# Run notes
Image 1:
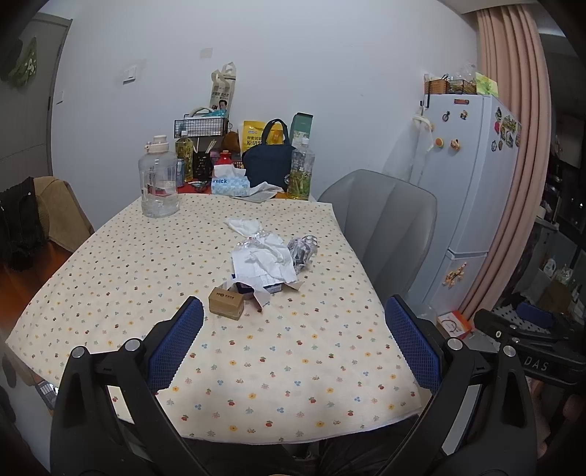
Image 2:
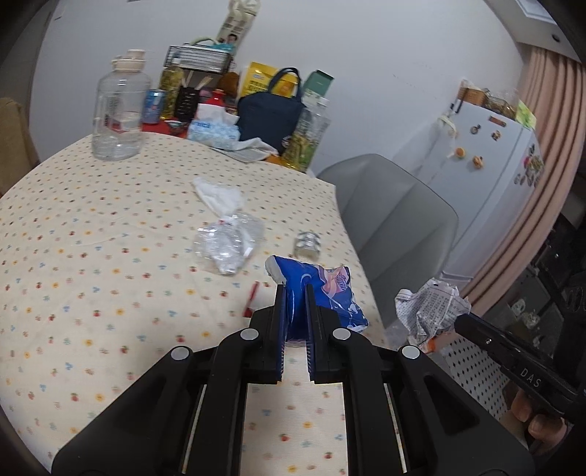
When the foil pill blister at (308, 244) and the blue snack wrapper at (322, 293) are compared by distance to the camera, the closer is the blue snack wrapper.
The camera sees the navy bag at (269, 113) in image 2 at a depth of 61.0 centimeters.
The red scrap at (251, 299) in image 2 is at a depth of 24.0 centimeters.
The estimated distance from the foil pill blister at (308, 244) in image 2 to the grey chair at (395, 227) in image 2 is 40.1 centimeters.
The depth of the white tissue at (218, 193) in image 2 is 33.5 centimeters.
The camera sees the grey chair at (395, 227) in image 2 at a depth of 61.2 centimeters.
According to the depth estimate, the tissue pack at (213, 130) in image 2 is 51.6 centimeters from the camera.
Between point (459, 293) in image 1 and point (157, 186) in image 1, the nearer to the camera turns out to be point (157, 186) in image 1.
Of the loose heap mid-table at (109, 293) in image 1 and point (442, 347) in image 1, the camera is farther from the loose heap mid-table at (109, 293) in image 1.
